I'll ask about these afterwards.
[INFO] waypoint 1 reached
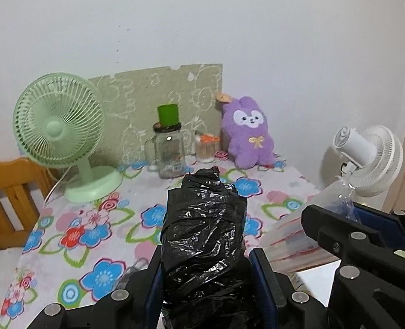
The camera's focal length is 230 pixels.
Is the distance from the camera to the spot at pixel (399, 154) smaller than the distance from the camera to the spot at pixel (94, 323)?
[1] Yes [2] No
2
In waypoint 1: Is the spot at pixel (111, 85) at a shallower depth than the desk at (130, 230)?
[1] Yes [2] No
2
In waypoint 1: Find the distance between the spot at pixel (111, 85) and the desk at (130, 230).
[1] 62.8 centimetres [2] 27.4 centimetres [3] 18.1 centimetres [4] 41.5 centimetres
4
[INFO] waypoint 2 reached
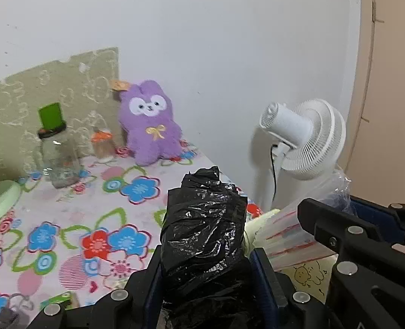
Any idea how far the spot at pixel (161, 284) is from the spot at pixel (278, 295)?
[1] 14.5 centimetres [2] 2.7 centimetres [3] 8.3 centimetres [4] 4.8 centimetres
4
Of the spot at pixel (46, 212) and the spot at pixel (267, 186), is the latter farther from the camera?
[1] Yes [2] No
1
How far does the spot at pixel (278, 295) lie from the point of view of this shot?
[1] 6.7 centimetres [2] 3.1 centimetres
1
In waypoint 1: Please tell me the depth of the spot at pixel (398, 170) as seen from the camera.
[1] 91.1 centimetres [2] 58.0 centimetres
2
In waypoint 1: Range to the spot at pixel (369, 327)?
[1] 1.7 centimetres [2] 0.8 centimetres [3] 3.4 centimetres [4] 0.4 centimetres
3
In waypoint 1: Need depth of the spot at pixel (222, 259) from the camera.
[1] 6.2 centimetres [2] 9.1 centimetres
2
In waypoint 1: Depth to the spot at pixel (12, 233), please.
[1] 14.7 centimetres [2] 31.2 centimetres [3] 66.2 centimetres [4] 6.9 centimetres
3
